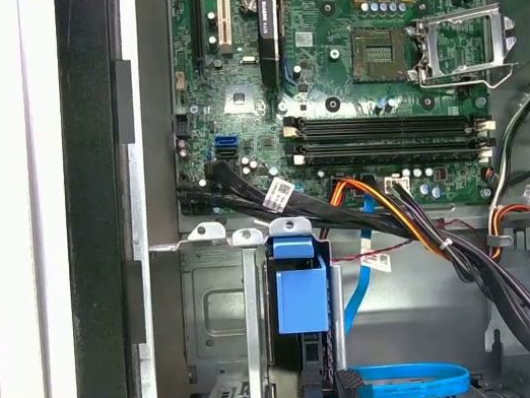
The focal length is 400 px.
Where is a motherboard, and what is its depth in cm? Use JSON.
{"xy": [296, 89], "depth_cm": 31.0}
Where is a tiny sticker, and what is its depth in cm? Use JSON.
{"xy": [280, 189], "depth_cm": 23.5}
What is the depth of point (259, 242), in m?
0.166
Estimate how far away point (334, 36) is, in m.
0.312
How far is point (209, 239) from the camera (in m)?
0.164
